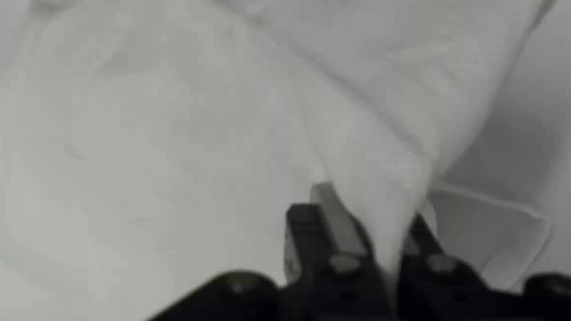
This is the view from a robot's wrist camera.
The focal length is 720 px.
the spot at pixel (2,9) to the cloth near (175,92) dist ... 8.0 inches
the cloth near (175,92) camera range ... 7.7 inches
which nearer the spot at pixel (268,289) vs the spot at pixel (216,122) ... The spot at pixel (268,289)
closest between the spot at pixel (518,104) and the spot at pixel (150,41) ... The spot at pixel (150,41)
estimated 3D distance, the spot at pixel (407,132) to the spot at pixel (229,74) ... 2.0 inches
